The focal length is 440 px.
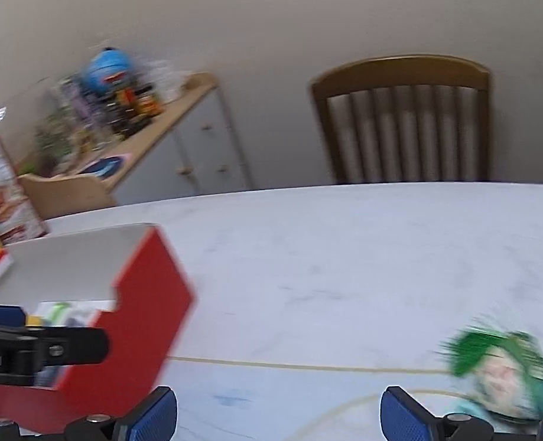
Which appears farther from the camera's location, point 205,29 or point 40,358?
point 205,29

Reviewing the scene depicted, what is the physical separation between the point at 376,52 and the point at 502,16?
359 millimetres

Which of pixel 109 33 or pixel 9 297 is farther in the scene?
pixel 109 33

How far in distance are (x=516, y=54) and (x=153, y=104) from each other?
95.9cm

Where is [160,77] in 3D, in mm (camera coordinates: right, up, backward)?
(-303, 403, -1155)

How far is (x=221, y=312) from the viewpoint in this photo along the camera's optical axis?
47.5 centimetres

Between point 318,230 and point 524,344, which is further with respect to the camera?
point 318,230

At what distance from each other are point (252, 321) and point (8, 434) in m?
0.39

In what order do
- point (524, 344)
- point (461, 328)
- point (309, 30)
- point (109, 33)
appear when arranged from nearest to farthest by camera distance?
point (524, 344)
point (461, 328)
point (309, 30)
point (109, 33)

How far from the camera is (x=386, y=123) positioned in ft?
3.70

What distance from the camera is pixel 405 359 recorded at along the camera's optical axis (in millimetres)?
360

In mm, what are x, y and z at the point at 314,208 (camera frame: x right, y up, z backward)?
(57, 17, -593)

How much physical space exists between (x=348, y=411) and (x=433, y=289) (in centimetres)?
15.9

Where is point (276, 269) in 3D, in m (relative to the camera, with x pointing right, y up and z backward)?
(0.006, -0.056, -0.508)

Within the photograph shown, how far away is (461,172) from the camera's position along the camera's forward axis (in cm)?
110.2

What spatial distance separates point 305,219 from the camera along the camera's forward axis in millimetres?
577

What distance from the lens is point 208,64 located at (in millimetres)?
1235

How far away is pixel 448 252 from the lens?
1.502ft

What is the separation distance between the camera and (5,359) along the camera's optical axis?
0.16m

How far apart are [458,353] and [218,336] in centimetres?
23.9

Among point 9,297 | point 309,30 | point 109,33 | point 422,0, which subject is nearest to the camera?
point 9,297

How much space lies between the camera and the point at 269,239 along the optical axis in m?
0.56

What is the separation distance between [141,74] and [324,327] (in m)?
1.04
